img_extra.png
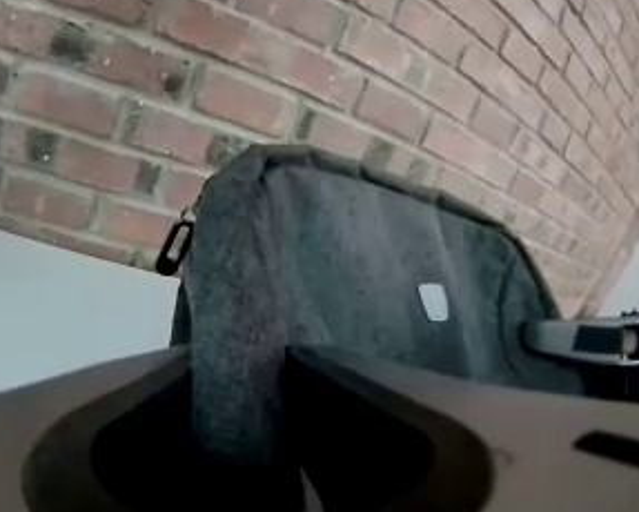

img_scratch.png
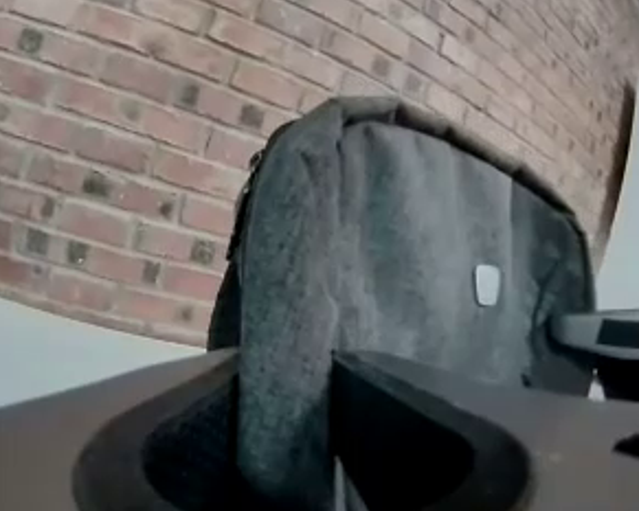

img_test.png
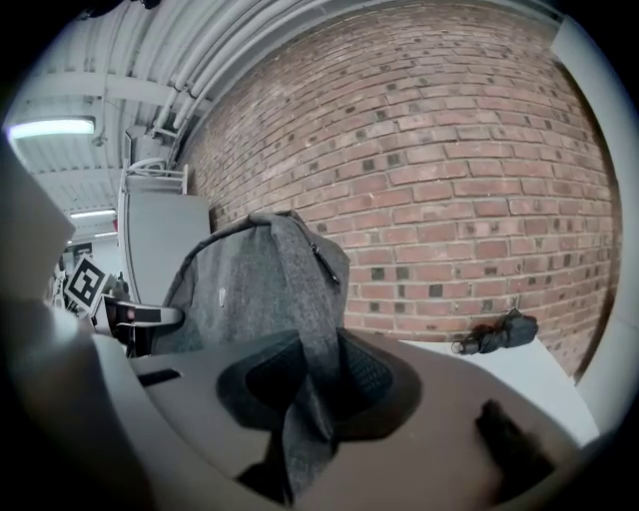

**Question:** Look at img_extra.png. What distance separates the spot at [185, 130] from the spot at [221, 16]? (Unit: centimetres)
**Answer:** The vector from the spot at [185, 130] to the spot at [221, 16] has a length of 12.6 cm.

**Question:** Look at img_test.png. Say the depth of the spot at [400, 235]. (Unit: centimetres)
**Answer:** The range from the camera to the spot at [400, 235] is 42.5 cm.

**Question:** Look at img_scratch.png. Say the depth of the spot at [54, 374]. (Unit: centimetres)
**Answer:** The spot at [54, 374] lies at roughly 38.2 cm from the camera.

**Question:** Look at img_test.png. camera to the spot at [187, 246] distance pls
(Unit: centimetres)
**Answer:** The range from the camera to the spot at [187, 246] is 74.6 cm.

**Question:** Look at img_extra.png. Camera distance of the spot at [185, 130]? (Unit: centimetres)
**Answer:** The range from the camera to the spot at [185, 130] is 31.8 cm.

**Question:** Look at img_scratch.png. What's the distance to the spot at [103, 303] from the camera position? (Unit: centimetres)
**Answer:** The spot at [103, 303] has a depth from the camera of 49.2 cm.

